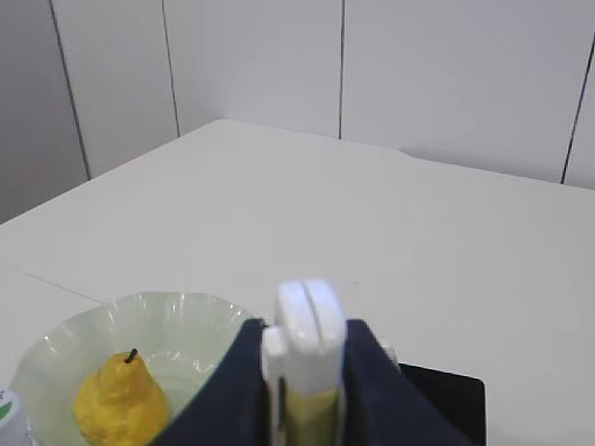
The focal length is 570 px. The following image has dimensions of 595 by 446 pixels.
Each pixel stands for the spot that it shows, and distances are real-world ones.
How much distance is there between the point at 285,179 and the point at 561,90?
0.45 m

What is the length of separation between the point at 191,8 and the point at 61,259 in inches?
25.64

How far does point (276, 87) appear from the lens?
3.775ft

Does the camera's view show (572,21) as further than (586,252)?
Yes

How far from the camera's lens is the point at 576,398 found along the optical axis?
52.0 cm

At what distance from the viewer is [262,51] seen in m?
1.13

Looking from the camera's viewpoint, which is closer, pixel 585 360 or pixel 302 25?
pixel 585 360

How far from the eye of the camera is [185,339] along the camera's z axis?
1.879ft

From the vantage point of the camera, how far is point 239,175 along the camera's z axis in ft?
3.22

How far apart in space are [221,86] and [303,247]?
0.59 metres

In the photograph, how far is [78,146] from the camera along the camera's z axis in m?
1.56

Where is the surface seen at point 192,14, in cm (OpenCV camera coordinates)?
(-21.6, -43.1, 118.3)

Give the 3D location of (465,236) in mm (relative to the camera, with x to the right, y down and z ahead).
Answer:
(228, 19, 776)

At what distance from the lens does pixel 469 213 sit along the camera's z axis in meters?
0.83

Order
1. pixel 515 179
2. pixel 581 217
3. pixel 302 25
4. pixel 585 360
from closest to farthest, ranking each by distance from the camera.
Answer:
pixel 585 360 → pixel 581 217 → pixel 515 179 → pixel 302 25

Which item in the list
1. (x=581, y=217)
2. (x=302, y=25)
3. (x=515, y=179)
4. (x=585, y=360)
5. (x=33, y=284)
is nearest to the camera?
(x=585, y=360)

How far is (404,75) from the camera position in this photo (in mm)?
993

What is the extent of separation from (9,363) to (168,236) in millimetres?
272

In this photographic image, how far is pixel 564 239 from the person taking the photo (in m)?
0.76

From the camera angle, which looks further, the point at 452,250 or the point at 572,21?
the point at 572,21

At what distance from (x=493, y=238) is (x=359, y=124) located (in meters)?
0.41

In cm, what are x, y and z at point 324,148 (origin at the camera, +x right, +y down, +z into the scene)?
(5.1, -14.2, 108.0)

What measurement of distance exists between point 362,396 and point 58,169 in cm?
158.9
